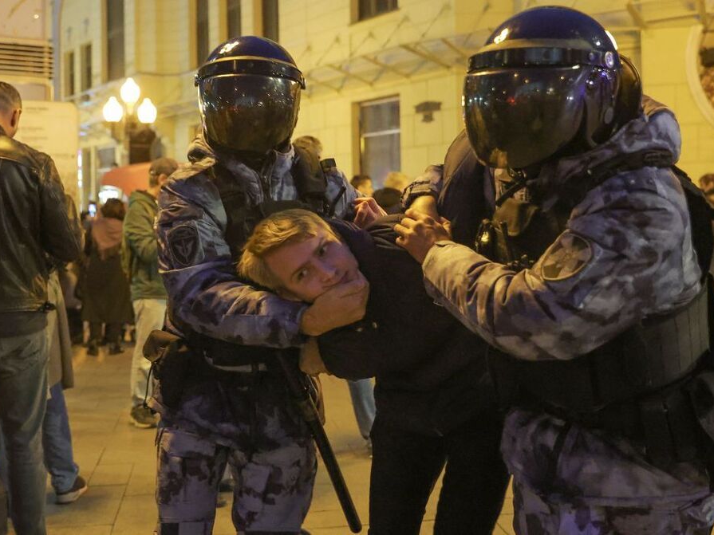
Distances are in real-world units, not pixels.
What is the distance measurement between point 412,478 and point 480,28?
12626 mm

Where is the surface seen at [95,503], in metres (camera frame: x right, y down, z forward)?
(-1.36, 1.23, 4.76)

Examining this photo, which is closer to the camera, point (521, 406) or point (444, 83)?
point (521, 406)

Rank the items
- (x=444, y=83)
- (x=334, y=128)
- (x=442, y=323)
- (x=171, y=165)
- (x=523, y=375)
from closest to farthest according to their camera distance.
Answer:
(x=523, y=375) → (x=442, y=323) → (x=171, y=165) → (x=444, y=83) → (x=334, y=128)

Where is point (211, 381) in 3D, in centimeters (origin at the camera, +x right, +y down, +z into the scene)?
(-42, 33, 264)

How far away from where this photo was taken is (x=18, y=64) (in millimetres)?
7014

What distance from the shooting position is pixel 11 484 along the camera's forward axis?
3.67 meters

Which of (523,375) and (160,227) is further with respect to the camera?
(160,227)

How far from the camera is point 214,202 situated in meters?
2.60

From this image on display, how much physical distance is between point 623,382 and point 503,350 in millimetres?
249

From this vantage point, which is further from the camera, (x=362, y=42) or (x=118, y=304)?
(x=362, y=42)

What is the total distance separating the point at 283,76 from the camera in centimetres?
271

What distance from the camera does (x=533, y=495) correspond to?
1.99m

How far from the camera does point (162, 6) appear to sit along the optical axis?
22728 millimetres

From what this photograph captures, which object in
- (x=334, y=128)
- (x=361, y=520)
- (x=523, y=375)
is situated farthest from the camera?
(x=334, y=128)

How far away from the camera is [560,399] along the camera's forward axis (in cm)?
191

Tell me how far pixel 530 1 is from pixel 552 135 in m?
12.3

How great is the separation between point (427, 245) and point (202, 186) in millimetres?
780

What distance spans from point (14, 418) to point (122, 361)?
626 centimetres

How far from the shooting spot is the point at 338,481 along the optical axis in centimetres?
261

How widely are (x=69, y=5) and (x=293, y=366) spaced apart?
2803 centimetres

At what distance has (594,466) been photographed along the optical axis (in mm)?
1890

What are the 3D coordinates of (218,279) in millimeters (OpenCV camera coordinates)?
(-375, 33, 2491)
